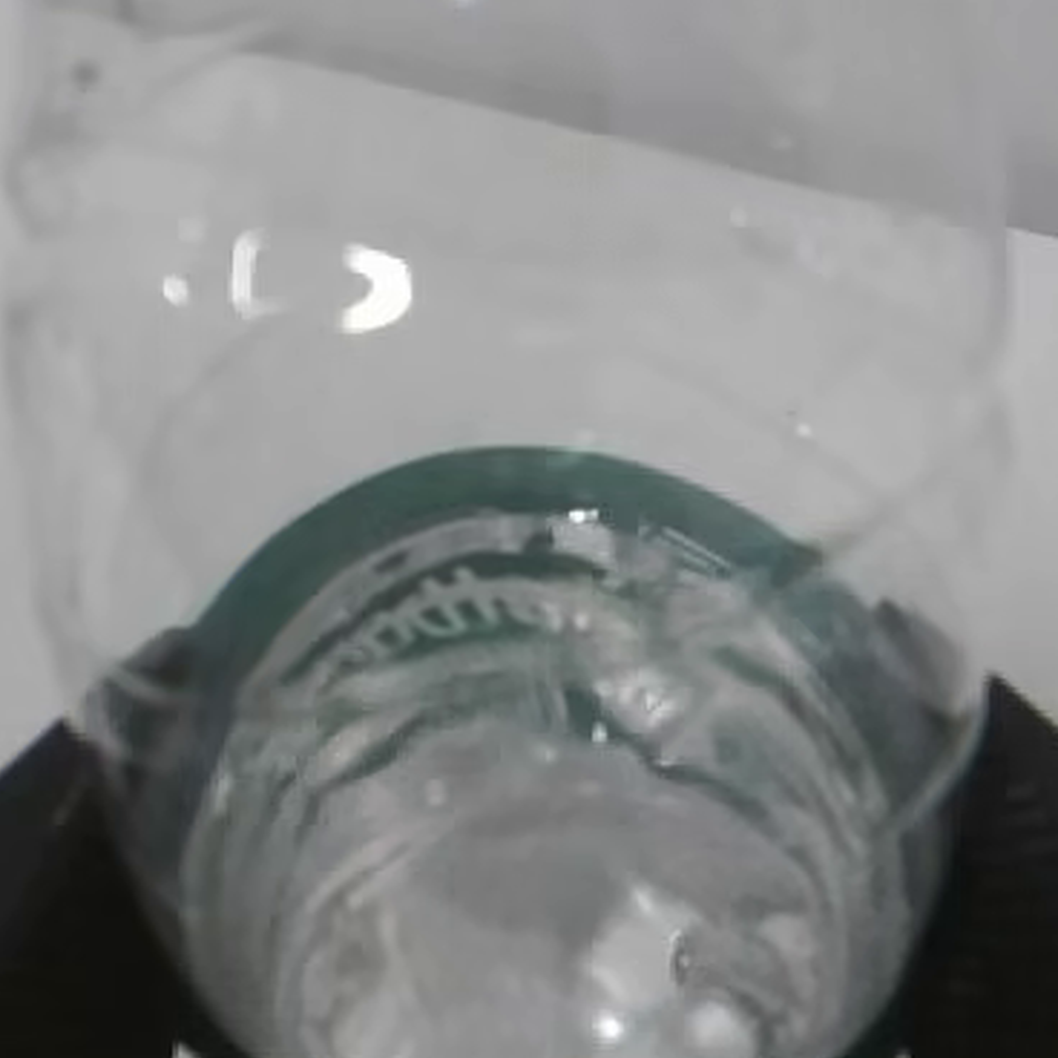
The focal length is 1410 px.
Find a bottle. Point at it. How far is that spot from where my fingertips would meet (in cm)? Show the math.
Where the fingertips would meet: at (539, 700), depth ≈ 12.1 cm
Bottle: at (504, 306), depth ≈ 30.9 cm
Ahead = object depth - fingertip depth = 30.9 - 12.1 = 18.8 cm
Right of the fingertips ≈ -0.9 cm
Down from the fingertips ≈ -4.7 cm
Straight-line distance = √(ahead² + right² + down²) = √(18.8² + (-0.9)² + (-4.7)²) = 19.4 cm
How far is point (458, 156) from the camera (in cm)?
36.0
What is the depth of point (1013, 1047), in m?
0.09
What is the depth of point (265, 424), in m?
0.28
